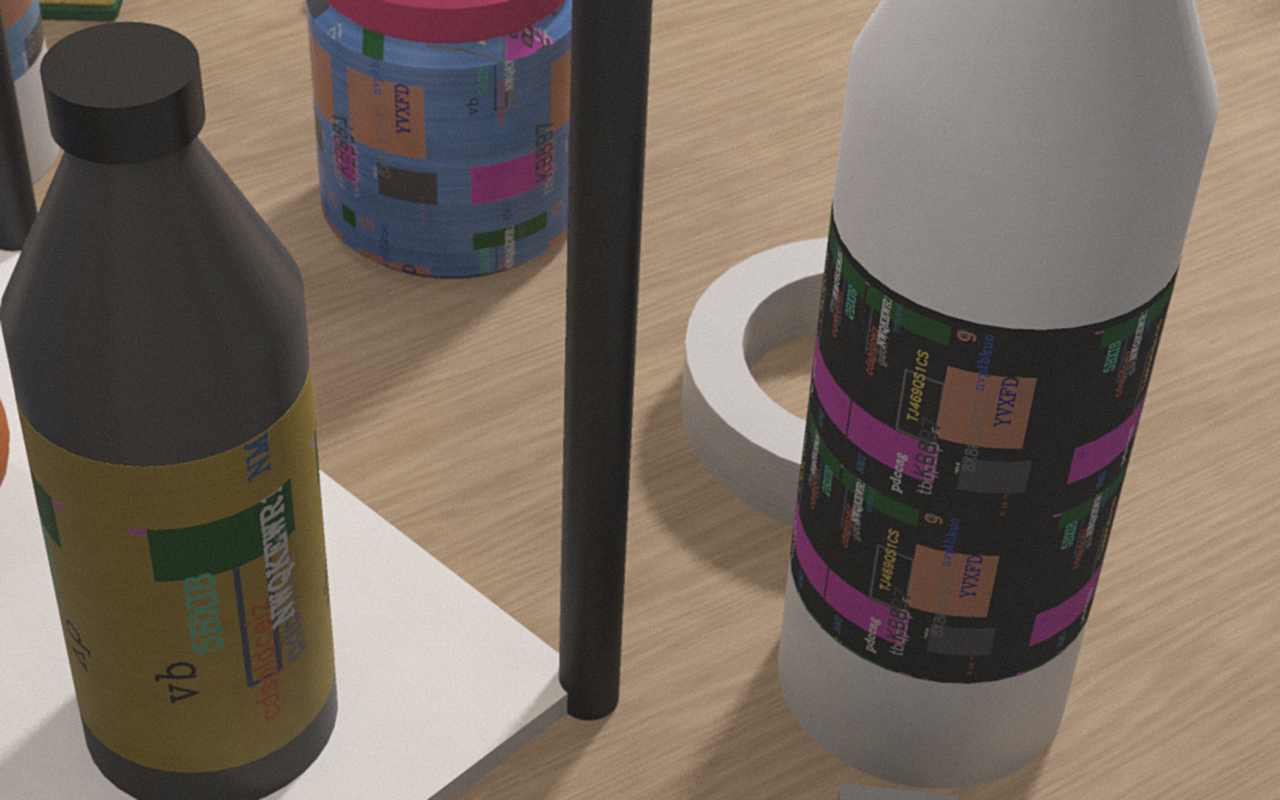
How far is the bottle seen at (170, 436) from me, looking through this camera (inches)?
17.4

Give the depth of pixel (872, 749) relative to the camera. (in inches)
21.4

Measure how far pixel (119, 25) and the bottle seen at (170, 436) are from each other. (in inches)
3.2

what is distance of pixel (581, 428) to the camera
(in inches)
19.4

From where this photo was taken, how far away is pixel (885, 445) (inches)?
18.9

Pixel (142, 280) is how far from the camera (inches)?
16.8

